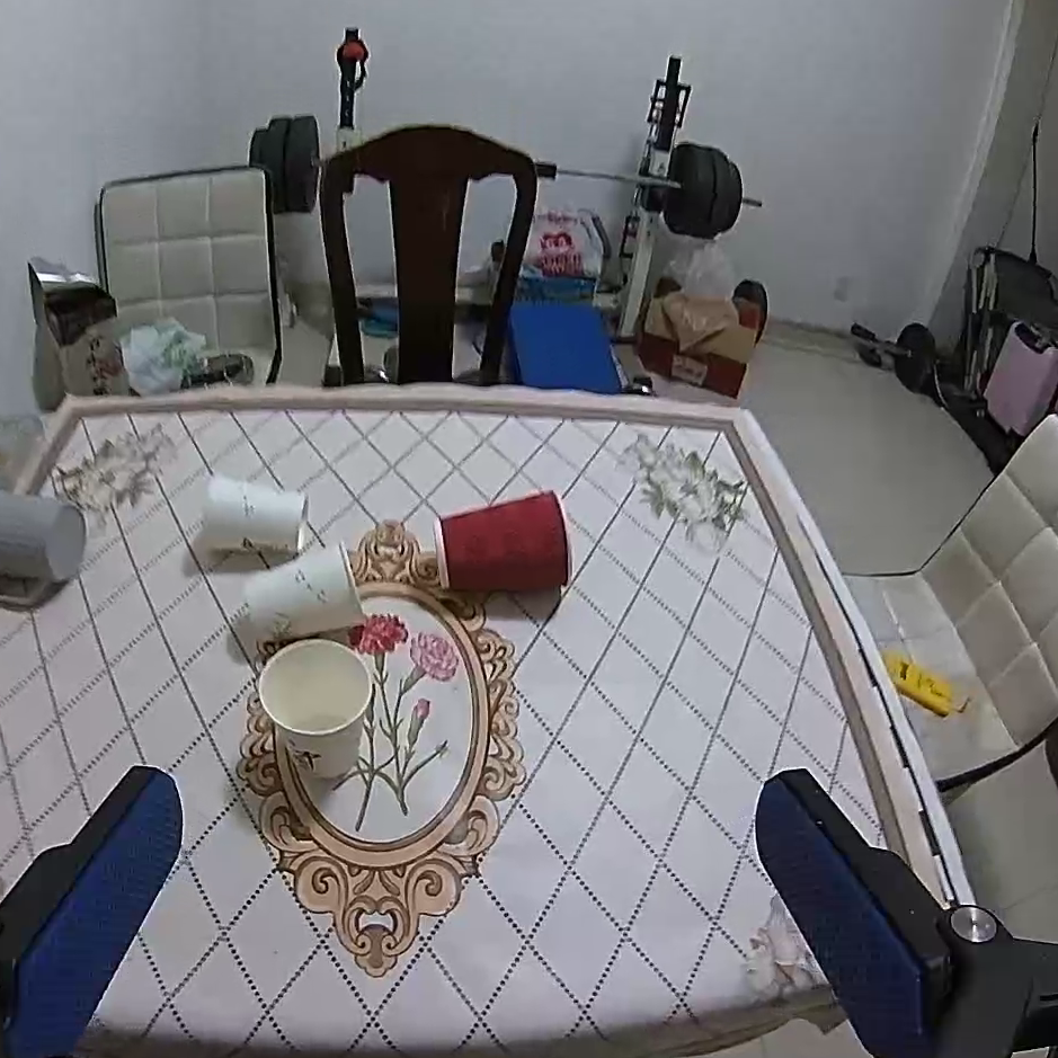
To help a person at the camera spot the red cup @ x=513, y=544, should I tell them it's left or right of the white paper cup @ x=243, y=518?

right

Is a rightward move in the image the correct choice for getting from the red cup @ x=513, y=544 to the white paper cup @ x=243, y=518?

no

